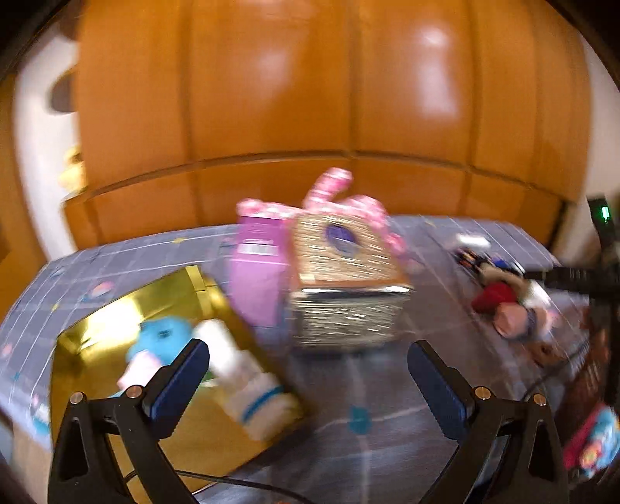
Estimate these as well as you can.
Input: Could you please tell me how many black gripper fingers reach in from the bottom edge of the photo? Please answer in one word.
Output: Two
Input: What's the as-the-crow-flies distance from the purple box at (x=260, y=271) to the spot at pixel (x=407, y=256), in cm?
Output: 31.3
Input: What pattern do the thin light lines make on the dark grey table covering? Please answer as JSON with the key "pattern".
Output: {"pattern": "grid"}
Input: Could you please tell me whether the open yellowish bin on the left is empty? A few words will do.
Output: No, it has items inside.
